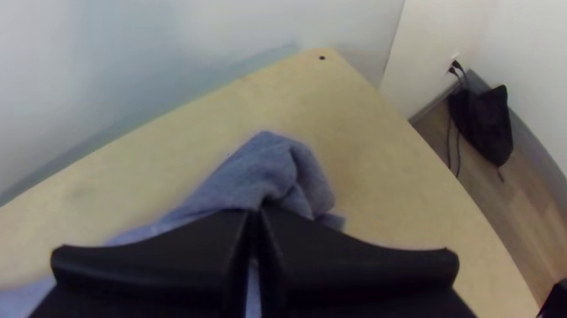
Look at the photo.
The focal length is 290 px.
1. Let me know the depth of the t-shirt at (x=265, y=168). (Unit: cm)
~11.4 cm
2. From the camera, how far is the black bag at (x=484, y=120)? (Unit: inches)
~45.3 in
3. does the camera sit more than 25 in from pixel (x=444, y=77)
yes
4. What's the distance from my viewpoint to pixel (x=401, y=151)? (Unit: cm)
~25.1 cm
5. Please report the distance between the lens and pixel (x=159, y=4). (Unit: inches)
~9.2 in
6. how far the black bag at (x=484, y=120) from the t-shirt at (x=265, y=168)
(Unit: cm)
~144.4 cm
